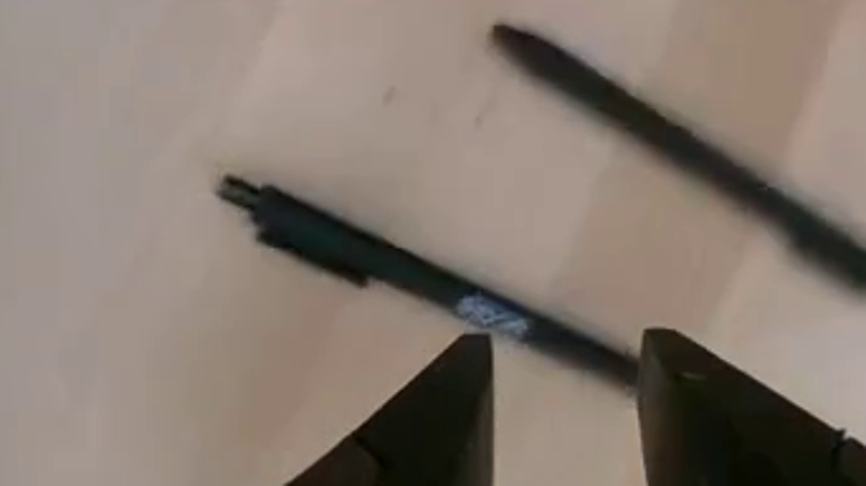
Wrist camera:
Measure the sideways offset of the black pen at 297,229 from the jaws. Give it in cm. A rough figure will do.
5 centimeters left
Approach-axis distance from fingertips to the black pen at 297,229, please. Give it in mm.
approx. 93 millimeters
